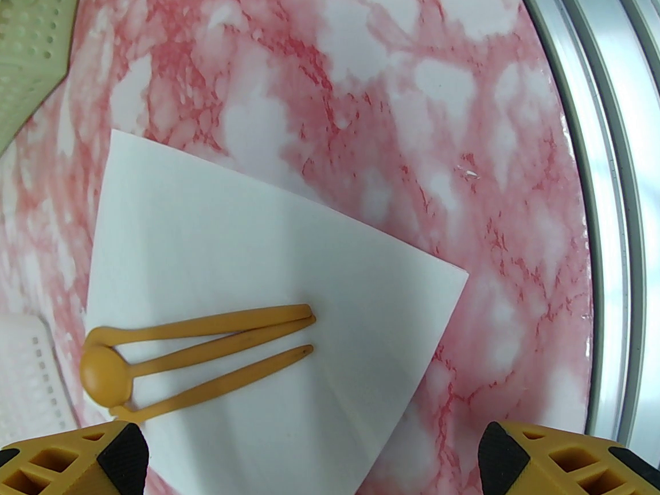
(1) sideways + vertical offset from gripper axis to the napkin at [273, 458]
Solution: 1.1cm left; 7.6cm down
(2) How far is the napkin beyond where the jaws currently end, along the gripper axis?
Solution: 4.4cm
